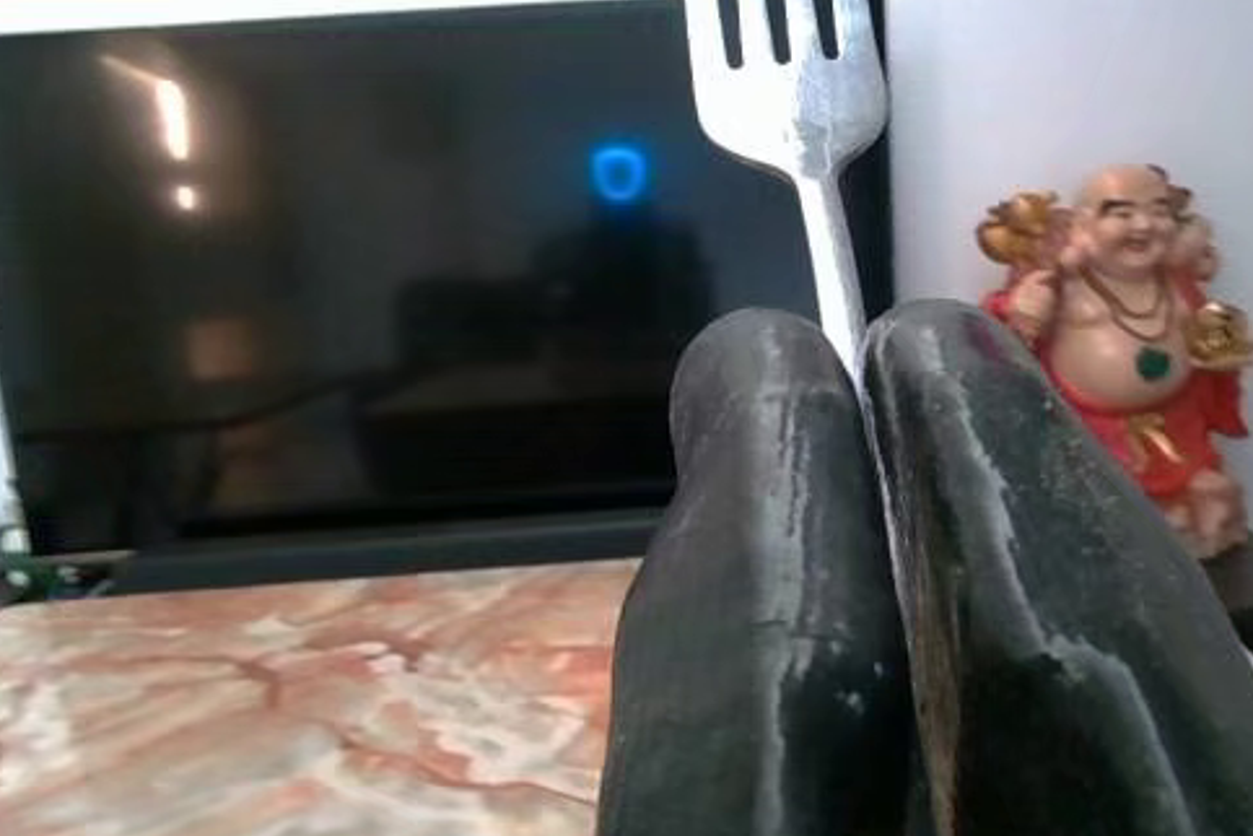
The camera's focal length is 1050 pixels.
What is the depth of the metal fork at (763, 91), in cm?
12.2
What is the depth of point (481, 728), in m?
0.557
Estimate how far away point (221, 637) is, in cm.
71.9
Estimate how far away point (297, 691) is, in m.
0.623
